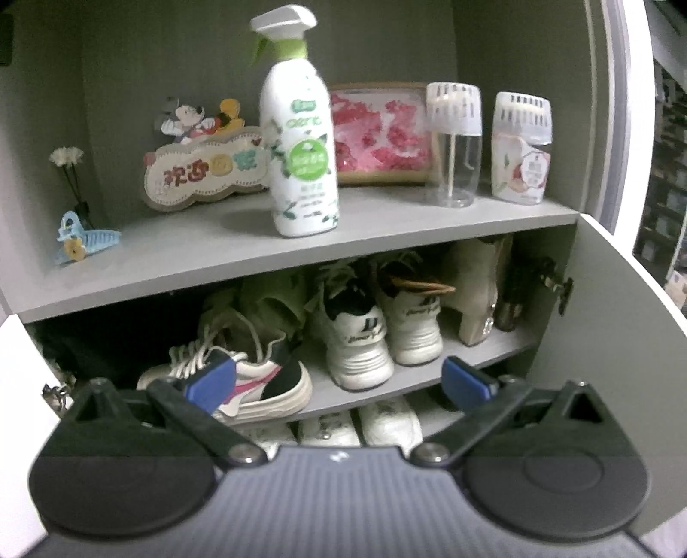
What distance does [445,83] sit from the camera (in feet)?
0.96

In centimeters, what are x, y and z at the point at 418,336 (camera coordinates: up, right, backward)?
(-7.1, 10.7, -44.6)

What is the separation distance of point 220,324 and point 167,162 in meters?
0.26

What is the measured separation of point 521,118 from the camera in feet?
1.04

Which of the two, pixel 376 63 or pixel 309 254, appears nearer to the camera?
pixel 309 254

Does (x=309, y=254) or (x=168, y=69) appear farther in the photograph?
(x=168, y=69)

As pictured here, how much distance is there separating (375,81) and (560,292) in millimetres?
480

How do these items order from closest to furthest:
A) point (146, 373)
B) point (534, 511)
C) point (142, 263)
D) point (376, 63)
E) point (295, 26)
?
point (534, 511), point (295, 26), point (142, 263), point (146, 373), point (376, 63)

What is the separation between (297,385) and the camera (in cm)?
38.0

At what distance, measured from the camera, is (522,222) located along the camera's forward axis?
33.1 centimetres

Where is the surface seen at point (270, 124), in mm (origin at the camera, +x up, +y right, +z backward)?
(138, -63, -244)

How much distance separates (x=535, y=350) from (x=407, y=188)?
361 millimetres

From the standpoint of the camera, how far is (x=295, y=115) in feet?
0.78

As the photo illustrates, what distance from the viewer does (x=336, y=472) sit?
0.05 metres

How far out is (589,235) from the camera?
332 mm

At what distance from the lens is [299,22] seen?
0.20 metres

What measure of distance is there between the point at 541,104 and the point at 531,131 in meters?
0.04

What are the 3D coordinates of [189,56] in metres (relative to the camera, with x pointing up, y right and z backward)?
(0.396, -0.265, -0.396)

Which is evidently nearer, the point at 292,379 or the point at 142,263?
the point at 142,263

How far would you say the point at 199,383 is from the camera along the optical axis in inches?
4.02

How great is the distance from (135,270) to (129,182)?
33.0cm

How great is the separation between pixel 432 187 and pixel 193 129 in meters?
0.35

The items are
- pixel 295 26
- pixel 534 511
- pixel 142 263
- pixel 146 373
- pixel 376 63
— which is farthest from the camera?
pixel 376 63
